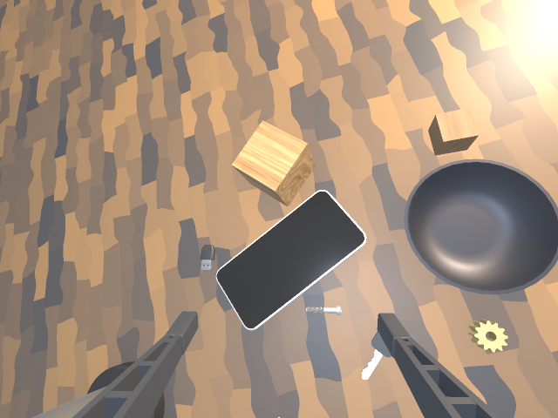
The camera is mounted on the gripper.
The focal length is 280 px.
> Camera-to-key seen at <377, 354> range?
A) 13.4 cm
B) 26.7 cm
B
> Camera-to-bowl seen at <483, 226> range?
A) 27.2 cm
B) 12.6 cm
A
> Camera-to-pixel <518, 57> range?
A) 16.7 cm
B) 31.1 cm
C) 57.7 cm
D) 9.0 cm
B
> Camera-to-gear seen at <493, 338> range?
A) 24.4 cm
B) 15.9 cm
A
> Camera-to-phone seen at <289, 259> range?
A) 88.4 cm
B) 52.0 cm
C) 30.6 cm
C
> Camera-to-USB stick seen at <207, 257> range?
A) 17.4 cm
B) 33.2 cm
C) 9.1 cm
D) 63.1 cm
B
